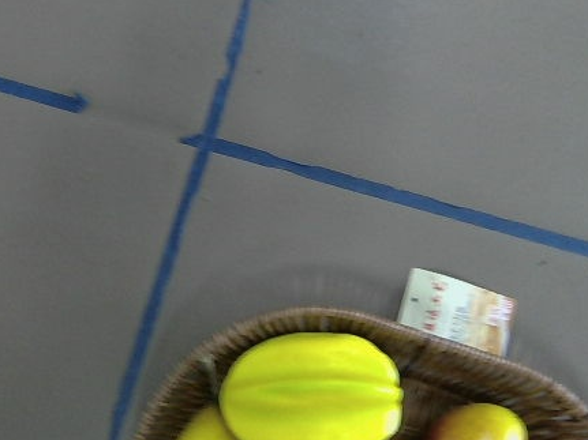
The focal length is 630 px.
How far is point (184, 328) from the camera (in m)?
0.426
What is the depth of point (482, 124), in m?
0.434
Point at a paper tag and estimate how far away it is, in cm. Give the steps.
Pixel: (442, 305)
Edge pixels: (406, 293), (509, 328)
Apparent size = √((509 - 406)² + (328 - 293)²) = 109 px
Actual size ≈ 7.2 cm
Distance from the camera = focal length · actual size / apparent size = 630 · 7.2 / 109 = 41.6 cm
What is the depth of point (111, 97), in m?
0.438
